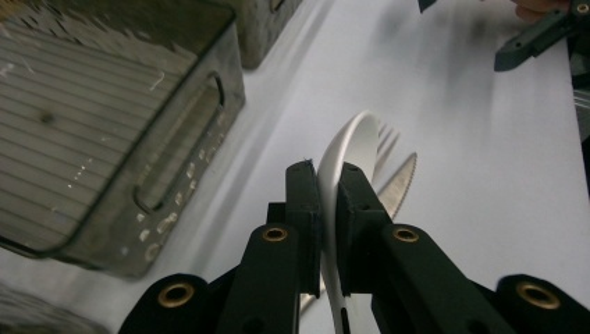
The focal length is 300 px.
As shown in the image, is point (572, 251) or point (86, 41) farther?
point (86, 41)

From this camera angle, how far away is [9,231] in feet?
0.596

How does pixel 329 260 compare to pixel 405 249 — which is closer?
pixel 405 249

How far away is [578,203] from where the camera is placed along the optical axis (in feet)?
0.693

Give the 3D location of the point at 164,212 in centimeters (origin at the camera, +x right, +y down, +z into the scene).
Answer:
(-7.3, 2.5, 16.9)

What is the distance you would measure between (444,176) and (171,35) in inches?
8.60

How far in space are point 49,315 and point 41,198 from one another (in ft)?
0.247

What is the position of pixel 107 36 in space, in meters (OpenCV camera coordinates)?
(-0.149, -0.104, 0.239)

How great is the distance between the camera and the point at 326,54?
0.881ft

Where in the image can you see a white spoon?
(345, 149)

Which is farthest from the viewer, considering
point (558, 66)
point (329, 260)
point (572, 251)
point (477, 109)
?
point (558, 66)

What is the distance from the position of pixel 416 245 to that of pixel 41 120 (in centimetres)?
26.8

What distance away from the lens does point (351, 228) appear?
0.246 ft

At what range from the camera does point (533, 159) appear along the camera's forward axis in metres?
0.227

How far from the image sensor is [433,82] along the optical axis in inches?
10.20

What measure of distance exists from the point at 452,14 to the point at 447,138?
0.513ft

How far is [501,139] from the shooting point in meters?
0.233

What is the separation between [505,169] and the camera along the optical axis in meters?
0.222
